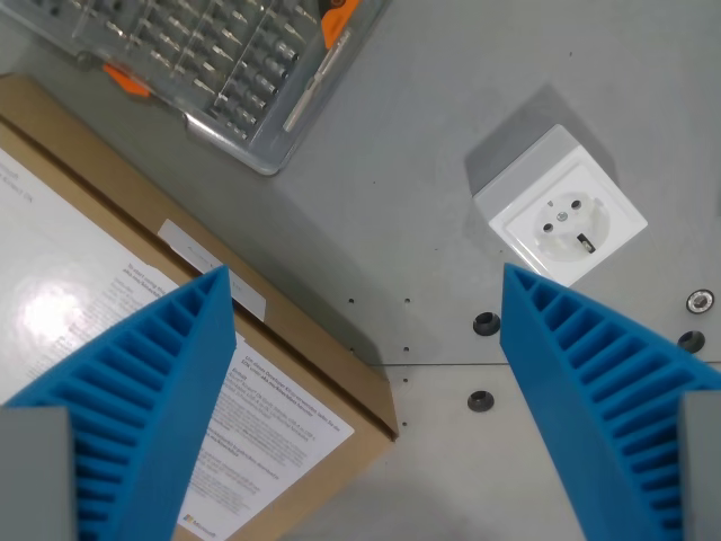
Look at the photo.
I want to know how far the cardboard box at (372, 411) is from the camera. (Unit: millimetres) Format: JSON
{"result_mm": 407}

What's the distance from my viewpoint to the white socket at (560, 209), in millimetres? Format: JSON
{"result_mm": 371}

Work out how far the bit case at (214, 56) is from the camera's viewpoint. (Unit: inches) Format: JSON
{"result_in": 14.0}

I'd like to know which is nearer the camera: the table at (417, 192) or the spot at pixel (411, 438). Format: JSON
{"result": "table at (417, 192)"}

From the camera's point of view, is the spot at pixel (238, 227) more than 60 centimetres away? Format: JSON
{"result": false}

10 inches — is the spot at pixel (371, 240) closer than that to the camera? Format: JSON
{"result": false}

